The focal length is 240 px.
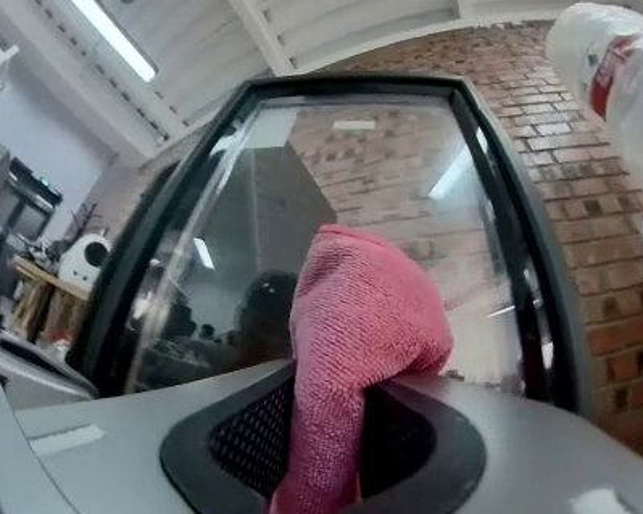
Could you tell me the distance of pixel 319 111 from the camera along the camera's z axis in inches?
12.77

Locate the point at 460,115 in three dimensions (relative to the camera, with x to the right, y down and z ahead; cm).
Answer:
(19.1, -19.4, 27.6)

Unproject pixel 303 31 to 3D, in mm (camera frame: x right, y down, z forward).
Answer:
(-152, -1845, 1534)

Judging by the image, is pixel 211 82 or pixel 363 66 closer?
pixel 363 66

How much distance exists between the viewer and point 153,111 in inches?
88.38

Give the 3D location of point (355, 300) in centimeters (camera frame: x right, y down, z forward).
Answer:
(1.3, 1.7, 9.5)

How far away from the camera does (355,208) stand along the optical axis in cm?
24.3

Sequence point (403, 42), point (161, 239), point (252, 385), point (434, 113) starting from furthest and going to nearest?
point (403, 42) > point (434, 113) > point (161, 239) > point (252, 385)

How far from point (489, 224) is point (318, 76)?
0.330 m

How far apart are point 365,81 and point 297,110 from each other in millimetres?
114

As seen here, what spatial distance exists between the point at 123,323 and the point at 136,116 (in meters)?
3.465

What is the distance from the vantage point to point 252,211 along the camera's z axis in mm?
254

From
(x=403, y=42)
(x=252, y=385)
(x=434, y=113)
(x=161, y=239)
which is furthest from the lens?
(x=403, y=42)

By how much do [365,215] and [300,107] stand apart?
0.744 ft

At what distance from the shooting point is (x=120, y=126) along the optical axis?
214.3 centimetres

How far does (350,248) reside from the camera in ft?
0.361

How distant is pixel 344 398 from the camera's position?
0.078 m

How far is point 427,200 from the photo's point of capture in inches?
9.11

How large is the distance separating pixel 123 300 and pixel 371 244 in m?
0.218

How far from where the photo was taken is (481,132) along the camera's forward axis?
0.792 ft

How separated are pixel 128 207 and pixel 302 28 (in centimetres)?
217.3

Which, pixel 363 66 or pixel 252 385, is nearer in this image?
pixel 252 385
